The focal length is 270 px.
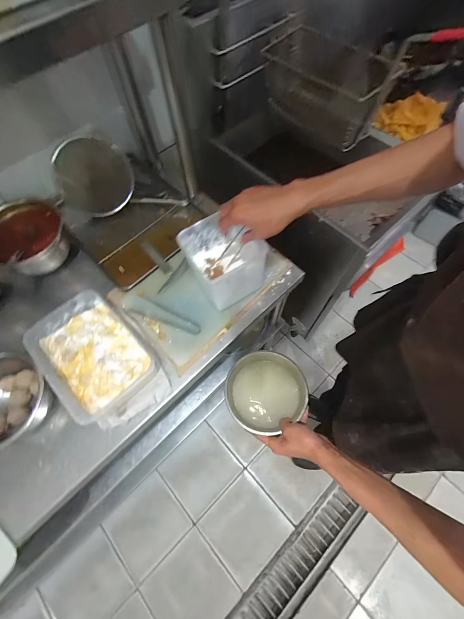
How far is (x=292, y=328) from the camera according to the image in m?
1.312

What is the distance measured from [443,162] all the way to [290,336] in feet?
3.703

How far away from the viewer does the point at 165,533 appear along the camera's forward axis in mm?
1132

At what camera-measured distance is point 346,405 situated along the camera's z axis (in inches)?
26.43

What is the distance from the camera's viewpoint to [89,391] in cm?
53.8

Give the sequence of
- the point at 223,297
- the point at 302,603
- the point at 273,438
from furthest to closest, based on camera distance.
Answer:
the point at 302,603, the point at 223,297, the point at 273,438

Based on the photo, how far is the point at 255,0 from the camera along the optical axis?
2.180ft

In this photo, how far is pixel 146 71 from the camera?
28.44 inches

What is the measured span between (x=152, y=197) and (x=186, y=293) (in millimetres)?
306

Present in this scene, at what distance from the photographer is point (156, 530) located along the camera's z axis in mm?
1130

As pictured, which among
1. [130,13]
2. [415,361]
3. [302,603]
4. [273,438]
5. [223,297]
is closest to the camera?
[415,361]

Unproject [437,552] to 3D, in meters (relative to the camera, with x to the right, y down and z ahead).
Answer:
(0.246, 0.291, 0.323)

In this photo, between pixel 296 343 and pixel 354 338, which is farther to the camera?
pixel 296 343

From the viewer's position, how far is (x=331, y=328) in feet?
4.682

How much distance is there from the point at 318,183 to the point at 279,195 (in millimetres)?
59

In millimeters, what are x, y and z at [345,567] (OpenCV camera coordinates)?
(449, 1022, 1066)

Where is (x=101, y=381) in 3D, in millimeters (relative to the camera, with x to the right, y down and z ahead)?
(-257, 142, 530)

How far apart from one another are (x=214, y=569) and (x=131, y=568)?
1.102 ft

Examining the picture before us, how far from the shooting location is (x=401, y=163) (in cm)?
37.4

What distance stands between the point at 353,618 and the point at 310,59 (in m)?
1.963

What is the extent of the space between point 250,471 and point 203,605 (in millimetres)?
492

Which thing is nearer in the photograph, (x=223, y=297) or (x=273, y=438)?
(x=273, y=438)
